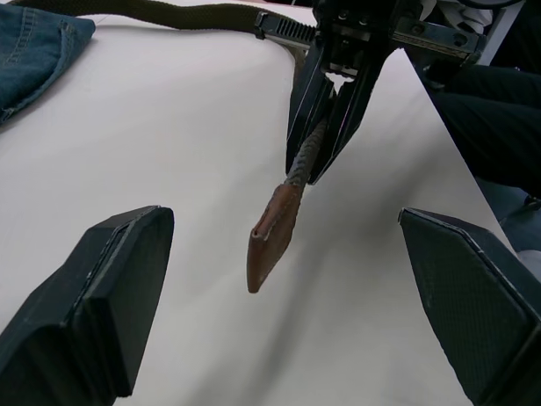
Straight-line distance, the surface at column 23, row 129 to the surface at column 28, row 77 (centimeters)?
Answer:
5.9
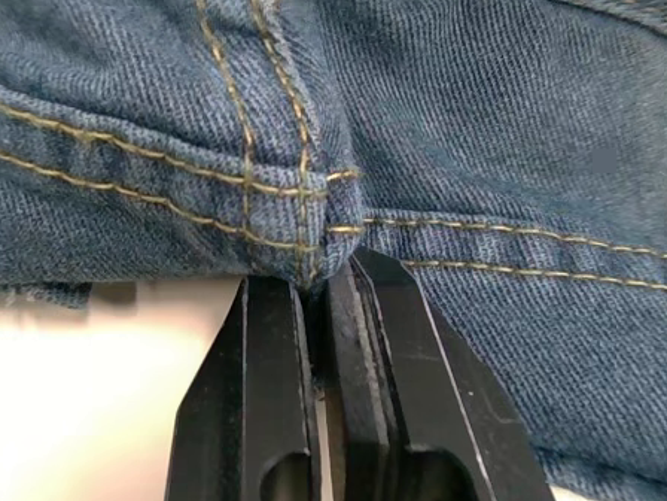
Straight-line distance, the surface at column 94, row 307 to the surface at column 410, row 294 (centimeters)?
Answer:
6.0
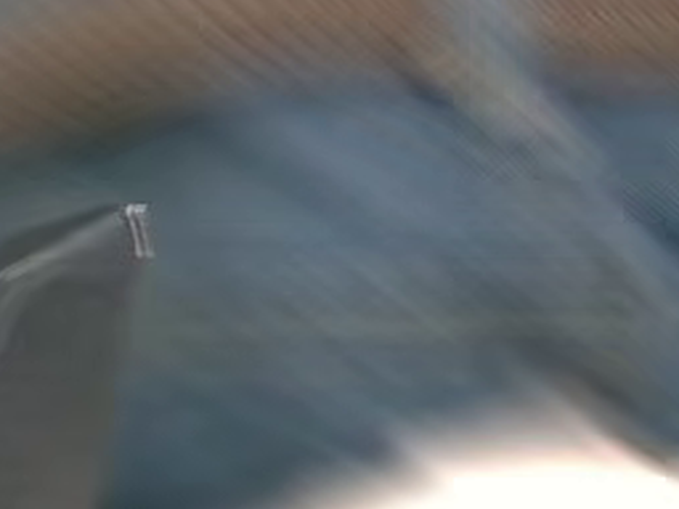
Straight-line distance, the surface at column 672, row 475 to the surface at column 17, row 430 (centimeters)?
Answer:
11.8
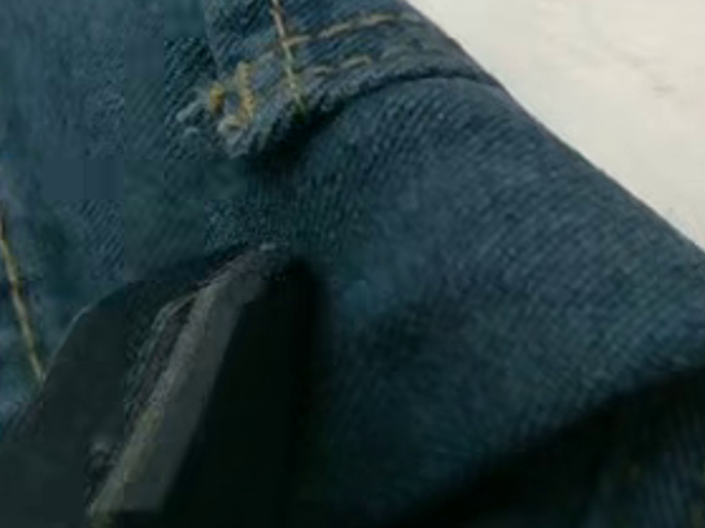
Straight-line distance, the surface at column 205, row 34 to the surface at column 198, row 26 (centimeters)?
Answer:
0.2
